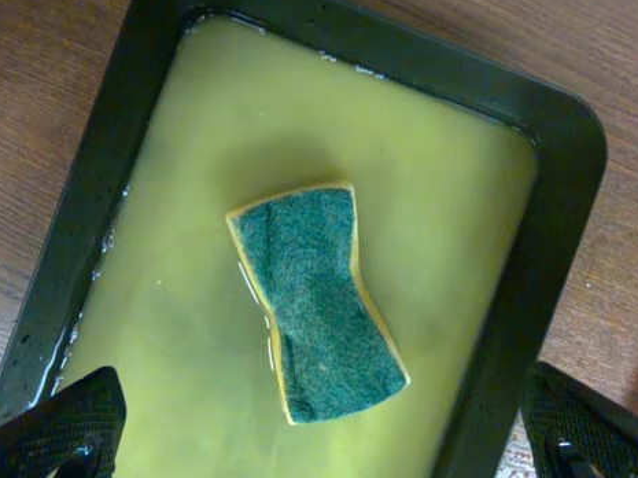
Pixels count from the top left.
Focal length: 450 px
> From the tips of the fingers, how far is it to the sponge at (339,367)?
roughly 8.1 cm
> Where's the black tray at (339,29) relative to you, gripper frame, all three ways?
0.6 cm right, 6.6 cm up and 13.5 cm forward in the gripper frame.
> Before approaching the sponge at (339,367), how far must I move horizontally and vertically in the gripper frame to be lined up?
To line the gripper up with the sponge at (339,367) in its own frame, it should move 0.6 cm right and 5.2 cm down.
